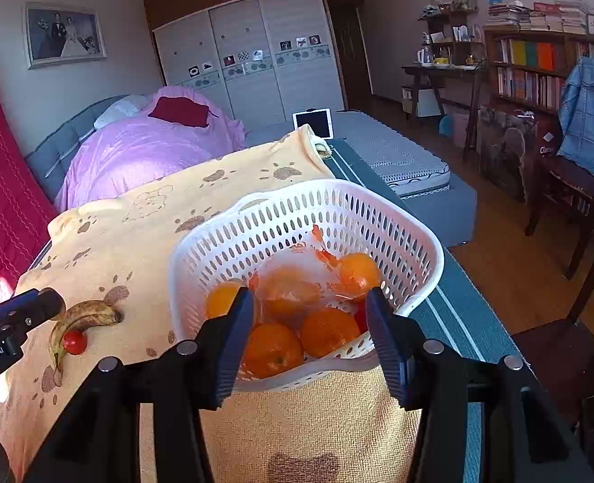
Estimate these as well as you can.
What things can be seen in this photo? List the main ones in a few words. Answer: Basket, oranges, banana, small red fruit, blanket, beds, wardrobe, bookshelf, framed picture, gripper.
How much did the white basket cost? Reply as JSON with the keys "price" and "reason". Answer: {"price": null, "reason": "The photo shows no price for the basket, so I can't tell."}
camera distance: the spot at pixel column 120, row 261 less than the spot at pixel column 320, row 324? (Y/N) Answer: N
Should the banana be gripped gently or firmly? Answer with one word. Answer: Gently
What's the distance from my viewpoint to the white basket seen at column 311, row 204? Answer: Roughly 25.9 cm
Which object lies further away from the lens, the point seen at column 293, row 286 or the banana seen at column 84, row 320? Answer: The banana
